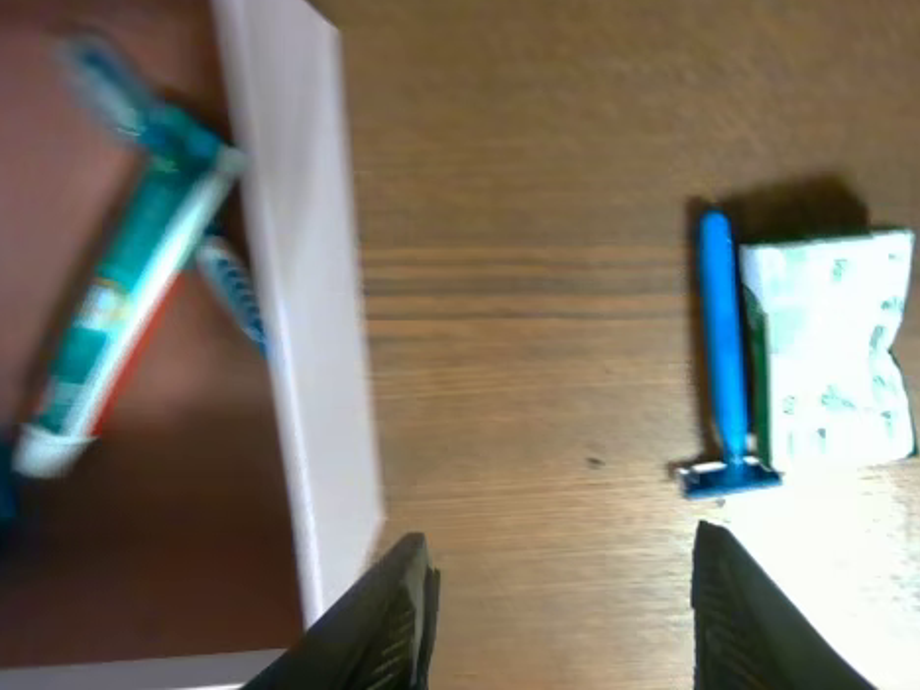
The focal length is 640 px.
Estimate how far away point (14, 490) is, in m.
0.252
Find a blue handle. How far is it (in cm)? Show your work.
Pixel: (720, 276)
Opposite edges: (713, 211), (734, 471)
Apparent span = √((734 − 713)² + (471 − 211)²) = 261 px
True span ≈ 10.2 cm
Distance from the camera = focal length × true span / apparent span = 640 × 10.2 / 261 = 25.0 cm
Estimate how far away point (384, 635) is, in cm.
7.4
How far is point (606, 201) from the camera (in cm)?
24.2
